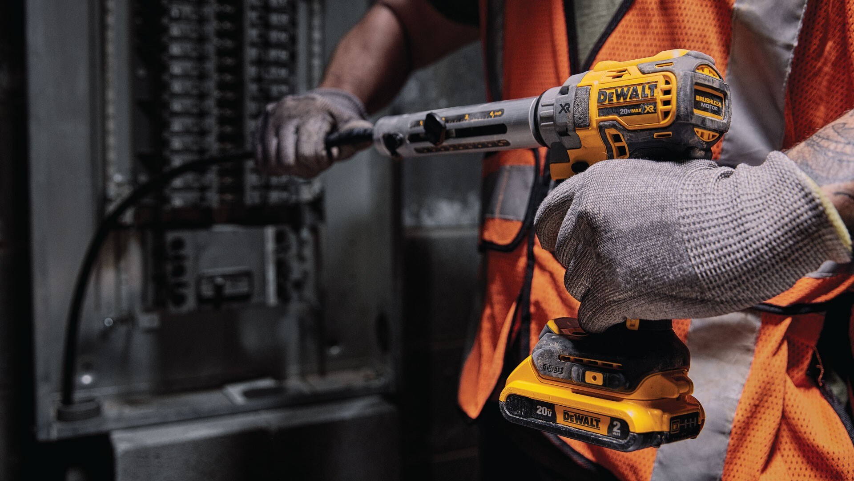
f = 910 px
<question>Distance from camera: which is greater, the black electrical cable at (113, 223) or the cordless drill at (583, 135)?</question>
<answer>black electrical cable</answer>
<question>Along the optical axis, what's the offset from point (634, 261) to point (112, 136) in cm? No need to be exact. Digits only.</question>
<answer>38</answer>
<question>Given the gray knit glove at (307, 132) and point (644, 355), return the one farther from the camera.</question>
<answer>gray knit glove at (307, 132)</answer>
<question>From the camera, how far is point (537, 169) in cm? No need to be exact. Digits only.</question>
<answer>65</answer>
